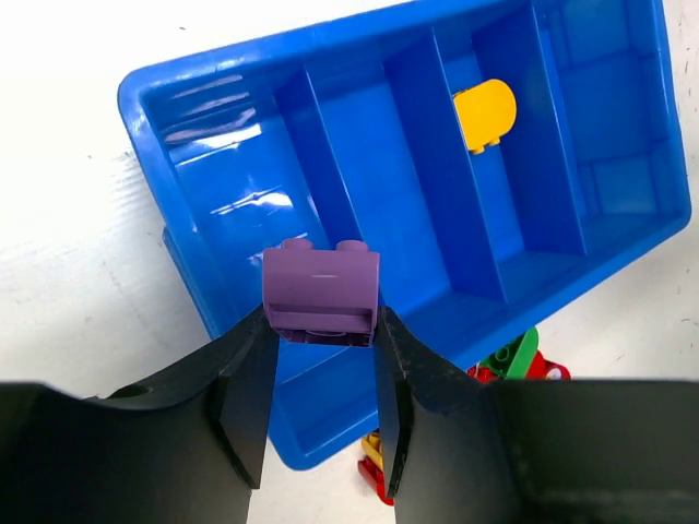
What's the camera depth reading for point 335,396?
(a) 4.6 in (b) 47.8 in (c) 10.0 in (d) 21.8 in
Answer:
(c)
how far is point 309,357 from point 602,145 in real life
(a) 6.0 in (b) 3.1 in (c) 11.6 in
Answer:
(c)
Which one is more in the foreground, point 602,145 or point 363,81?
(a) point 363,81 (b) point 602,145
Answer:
(a)
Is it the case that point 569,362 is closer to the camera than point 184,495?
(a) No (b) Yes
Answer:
(a)
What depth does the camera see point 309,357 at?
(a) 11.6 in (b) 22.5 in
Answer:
(a)
